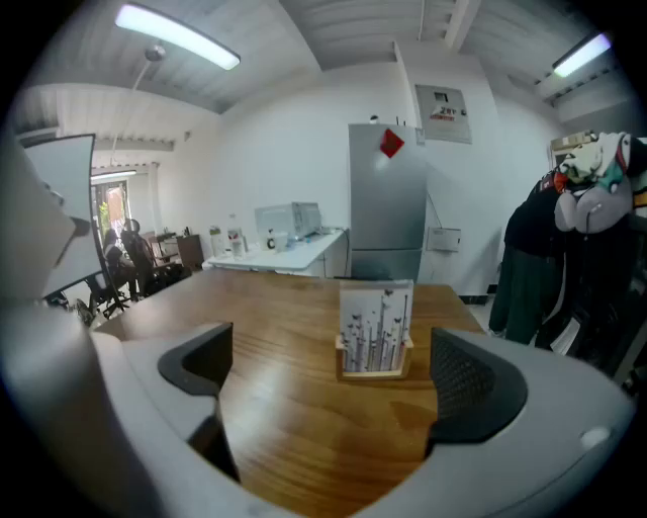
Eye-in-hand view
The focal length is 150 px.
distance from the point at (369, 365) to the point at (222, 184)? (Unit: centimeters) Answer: 277.7 cm
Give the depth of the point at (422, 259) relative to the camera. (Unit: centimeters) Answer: 133.0 cm
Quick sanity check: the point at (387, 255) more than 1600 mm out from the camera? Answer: no
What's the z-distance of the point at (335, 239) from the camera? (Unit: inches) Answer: 38.3 in
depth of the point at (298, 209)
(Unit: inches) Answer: 36.1 in
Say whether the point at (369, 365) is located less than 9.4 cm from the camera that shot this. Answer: no
